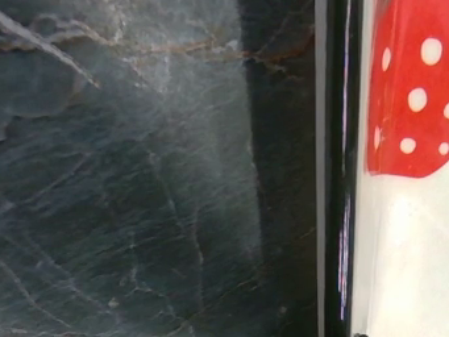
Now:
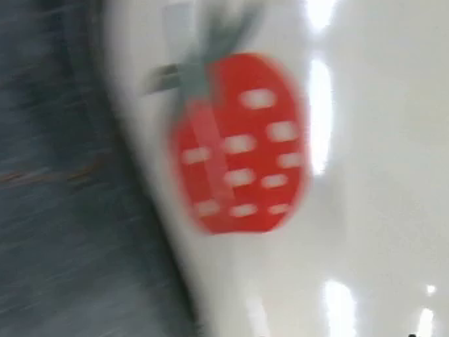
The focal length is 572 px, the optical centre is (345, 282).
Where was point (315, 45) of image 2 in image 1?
out of view
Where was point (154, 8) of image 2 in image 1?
out of view
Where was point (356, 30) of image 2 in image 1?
out of view
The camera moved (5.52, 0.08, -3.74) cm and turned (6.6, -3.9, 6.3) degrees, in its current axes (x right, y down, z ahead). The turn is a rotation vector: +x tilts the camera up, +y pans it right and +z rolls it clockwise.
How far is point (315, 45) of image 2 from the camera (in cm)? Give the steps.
Same point in image 1: out of view, so can't triangulate
Depth ~ 15.0 cm
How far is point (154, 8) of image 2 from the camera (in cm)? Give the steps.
Same point in image 1: out of view, so can't triangulate
Depth ~ 12.4 cm
